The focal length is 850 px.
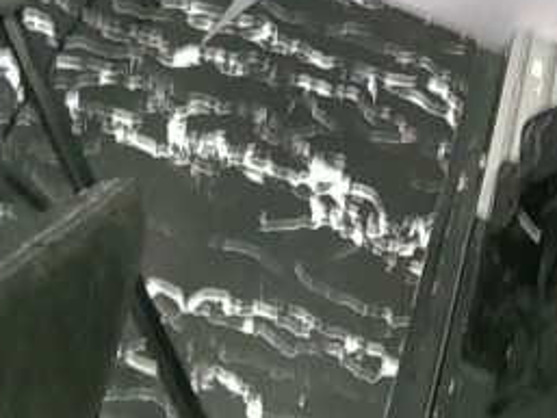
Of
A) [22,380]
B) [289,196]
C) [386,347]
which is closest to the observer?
[22,380]

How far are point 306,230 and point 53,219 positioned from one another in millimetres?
507

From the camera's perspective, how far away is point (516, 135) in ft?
2.44

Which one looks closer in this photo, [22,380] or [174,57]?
[22,380]

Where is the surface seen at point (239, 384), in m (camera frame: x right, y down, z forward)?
(-0.022, 0.106, 0.548)

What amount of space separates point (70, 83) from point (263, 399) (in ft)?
0.93

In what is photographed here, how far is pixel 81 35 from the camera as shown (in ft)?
2.28

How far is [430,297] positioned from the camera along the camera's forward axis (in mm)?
618

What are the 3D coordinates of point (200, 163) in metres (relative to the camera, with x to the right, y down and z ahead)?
(-0.056, -0.035, 0.645)

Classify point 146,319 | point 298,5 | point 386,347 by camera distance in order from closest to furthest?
point 146,319, point 386,347, point 298,5

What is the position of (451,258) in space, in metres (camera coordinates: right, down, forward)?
(0.132, 0.038, 0.643)

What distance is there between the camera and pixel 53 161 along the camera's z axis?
2.028ft

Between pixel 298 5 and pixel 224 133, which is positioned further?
pixel 298 5

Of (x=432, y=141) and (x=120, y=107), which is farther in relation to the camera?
(x=432, y=141)

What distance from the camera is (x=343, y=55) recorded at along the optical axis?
75.1cm

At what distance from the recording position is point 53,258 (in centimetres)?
11.9

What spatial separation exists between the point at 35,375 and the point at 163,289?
18.30 inches

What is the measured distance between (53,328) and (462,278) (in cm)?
54.2

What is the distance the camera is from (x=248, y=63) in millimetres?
718

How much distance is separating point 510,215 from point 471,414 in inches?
6.09

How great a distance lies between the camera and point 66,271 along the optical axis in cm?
12.3

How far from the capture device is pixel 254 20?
0.75m

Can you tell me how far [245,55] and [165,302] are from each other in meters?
0.25
